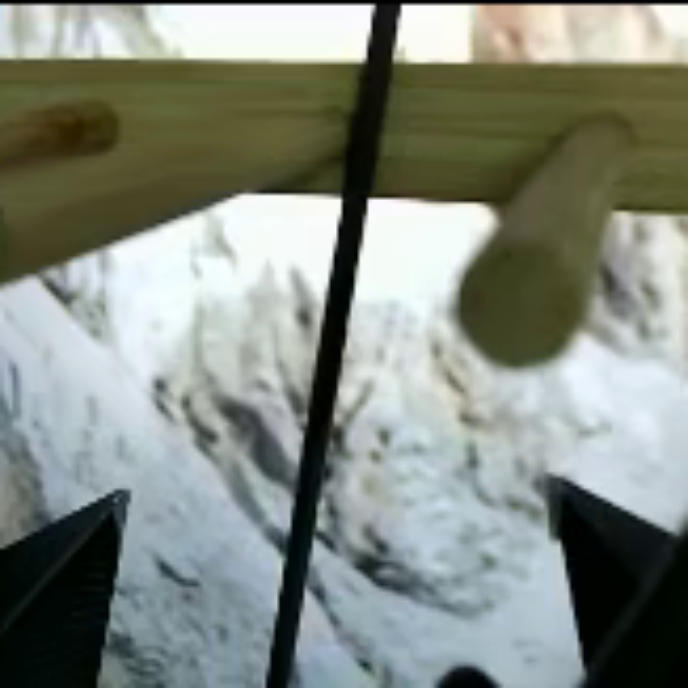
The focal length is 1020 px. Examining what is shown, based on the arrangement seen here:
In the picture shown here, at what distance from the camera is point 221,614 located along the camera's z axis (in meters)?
0.215

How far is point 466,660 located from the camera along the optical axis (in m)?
0.203

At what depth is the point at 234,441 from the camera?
20.5 cm

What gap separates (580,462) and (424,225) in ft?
0.170

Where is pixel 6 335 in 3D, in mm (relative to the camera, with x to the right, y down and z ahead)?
(-72, -2, 214)

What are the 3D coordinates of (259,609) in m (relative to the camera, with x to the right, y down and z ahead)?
(-0.018, 0.056, 0.212)

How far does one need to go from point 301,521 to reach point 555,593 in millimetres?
51

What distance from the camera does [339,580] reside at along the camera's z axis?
0.676 feet

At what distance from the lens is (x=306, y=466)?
0.201 metres

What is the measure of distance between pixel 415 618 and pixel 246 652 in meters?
0.039

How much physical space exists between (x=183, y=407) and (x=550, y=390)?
7.3 centimetres

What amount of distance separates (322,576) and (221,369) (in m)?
0.048

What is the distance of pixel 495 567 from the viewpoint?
0.643ft

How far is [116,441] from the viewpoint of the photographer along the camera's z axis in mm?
212

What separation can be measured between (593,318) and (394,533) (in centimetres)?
5.8

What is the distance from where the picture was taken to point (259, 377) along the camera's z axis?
0.200 metres

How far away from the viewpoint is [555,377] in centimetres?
18.5

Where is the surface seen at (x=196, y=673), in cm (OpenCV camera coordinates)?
(-3.3, 7.3, 22.1)
